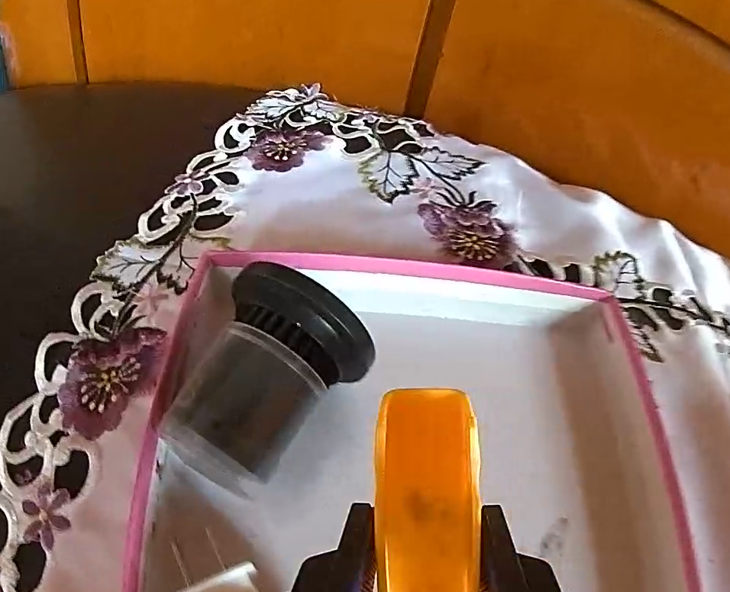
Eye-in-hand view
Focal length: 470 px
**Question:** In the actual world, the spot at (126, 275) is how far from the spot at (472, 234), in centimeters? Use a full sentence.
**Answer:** The distance from the spot at (126, 275) to the spot at (472, 234) is 18.8 centimeters.

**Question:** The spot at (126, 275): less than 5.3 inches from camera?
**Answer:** no

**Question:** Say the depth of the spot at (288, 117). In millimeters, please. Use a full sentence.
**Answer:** The camera is separated from the spot at (288, 117) by 332 millimeters.

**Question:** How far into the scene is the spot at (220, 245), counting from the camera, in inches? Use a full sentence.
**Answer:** The distance from the camera to the spot at (220, 245) is 9.3 inches.

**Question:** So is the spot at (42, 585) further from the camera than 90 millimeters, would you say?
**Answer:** yes

